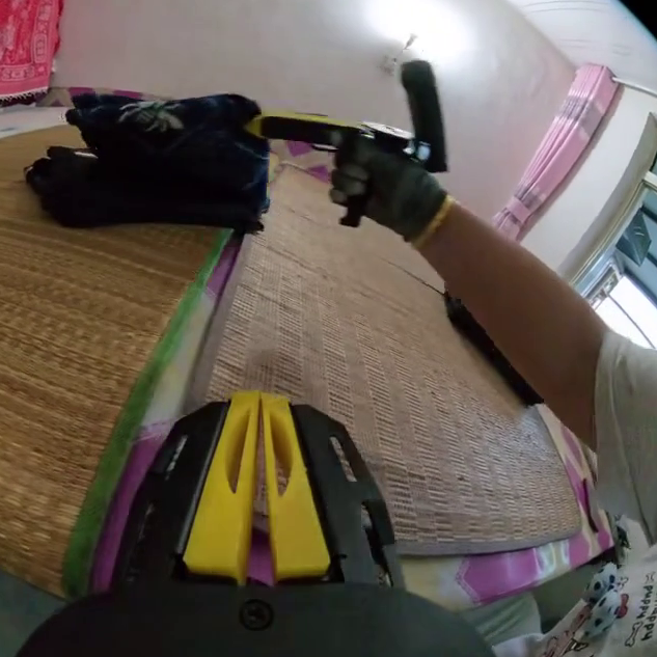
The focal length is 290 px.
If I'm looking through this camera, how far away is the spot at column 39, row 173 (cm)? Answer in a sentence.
Along the camera's viewing axis, the spot at column 39, row 173 is 28.1 centimeters out.

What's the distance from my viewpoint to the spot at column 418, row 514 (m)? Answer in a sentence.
The estimated depth of the spot at column 418, row 514 from the camera is 0.246 meters.

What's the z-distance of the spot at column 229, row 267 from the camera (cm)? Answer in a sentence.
From where the picture was taken, the spot at column 229, row 267 is about 39.0 centimeters away.

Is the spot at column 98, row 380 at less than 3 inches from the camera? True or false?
false

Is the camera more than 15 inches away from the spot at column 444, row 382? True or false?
true

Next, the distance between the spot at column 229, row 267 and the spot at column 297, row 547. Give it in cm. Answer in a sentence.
As the crow flies, the spot at column 229, row 267 to the spot at column 297, row 547 is 38.3 centimeters.

